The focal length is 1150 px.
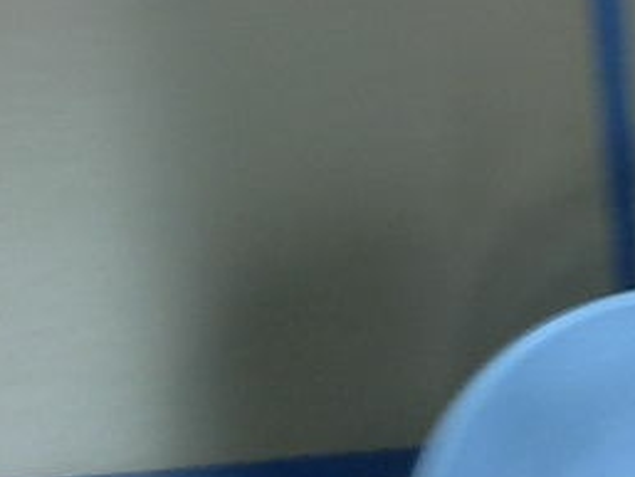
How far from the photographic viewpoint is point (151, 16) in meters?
0.344

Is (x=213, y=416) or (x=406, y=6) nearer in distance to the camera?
(x=406, y=6)

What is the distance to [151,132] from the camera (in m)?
0.351

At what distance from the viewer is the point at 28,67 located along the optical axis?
1.146ft

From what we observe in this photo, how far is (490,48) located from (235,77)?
0.254 ft

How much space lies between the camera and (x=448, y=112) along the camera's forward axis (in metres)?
0.345

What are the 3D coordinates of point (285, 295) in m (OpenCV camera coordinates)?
(-0.010, 0.017, 0.360)

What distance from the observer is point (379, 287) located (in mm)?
357

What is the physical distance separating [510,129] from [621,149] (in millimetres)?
35

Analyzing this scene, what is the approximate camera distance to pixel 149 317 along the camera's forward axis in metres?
0.363

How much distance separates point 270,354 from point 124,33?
0.108 m

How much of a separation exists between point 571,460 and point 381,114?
0.379 ft

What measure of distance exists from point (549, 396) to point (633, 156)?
0.077 m

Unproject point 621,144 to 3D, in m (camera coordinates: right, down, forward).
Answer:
(0.093, -0.028, 0.343)

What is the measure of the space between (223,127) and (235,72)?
0.056 ft

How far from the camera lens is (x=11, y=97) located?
35.1 cm

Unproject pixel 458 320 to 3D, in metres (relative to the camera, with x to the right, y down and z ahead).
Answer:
(0.044, 0.025, 0.358)

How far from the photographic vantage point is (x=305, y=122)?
348 mm

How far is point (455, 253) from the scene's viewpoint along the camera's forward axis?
1.160 feet

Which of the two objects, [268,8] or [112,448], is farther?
[112,448]

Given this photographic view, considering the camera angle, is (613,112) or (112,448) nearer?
(613,112)
